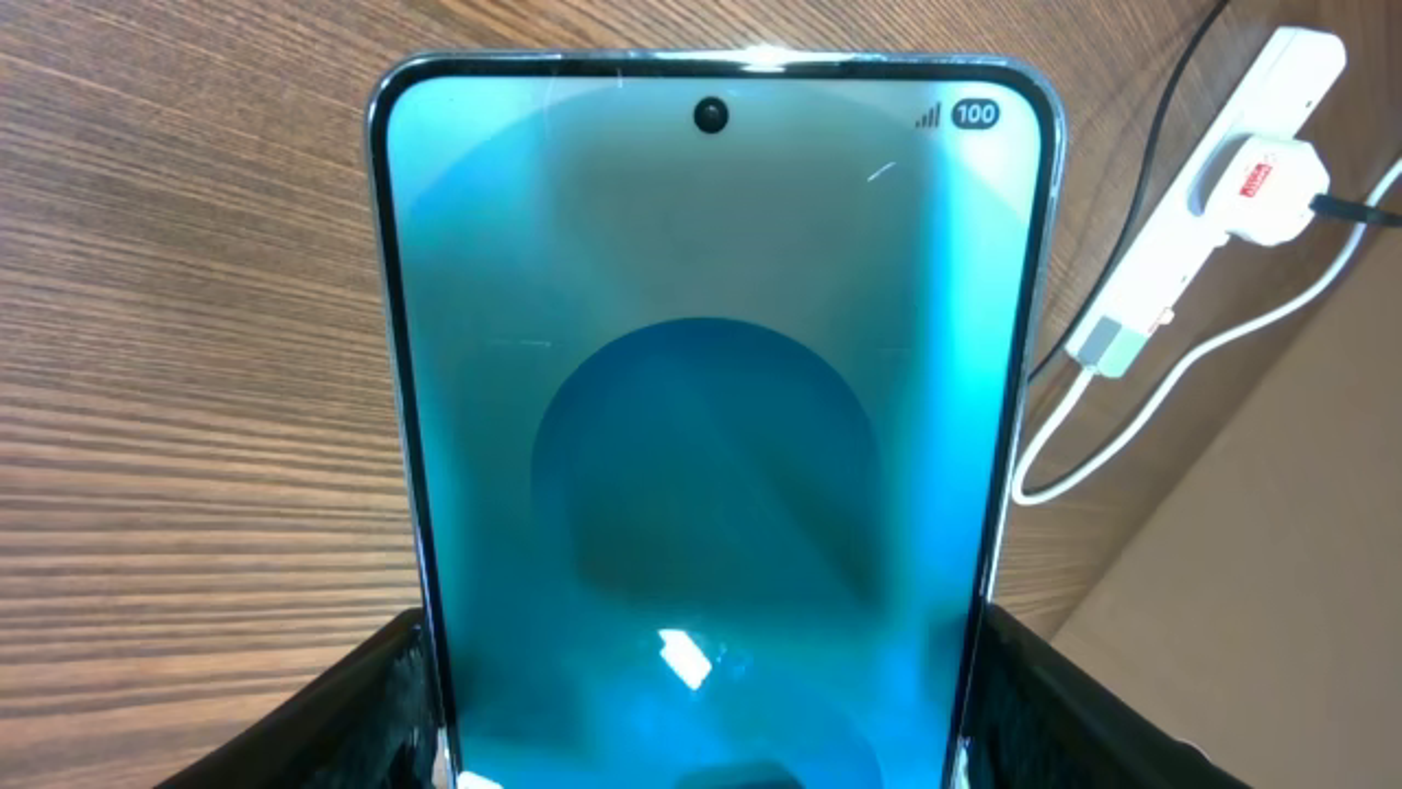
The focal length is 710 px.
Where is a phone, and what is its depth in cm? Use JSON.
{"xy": [713, 239], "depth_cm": 7.4}
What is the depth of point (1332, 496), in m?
0.654
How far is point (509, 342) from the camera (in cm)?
7.7
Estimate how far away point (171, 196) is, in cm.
16.6
